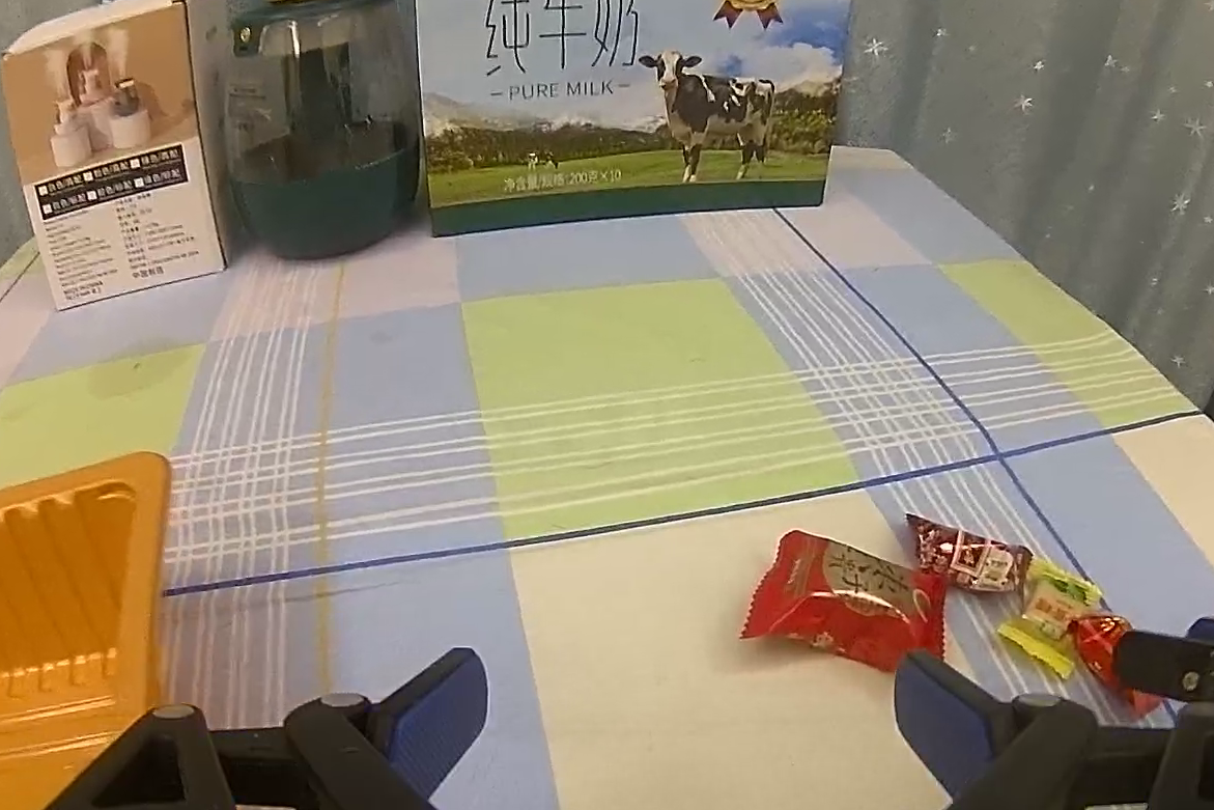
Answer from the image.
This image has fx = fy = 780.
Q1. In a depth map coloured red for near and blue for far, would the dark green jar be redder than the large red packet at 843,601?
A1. no

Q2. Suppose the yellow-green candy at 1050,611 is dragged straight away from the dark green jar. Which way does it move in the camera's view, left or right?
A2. right

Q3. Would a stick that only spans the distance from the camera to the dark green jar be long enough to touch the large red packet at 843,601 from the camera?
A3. yes

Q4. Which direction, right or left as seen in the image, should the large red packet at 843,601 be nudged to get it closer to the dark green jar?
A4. left

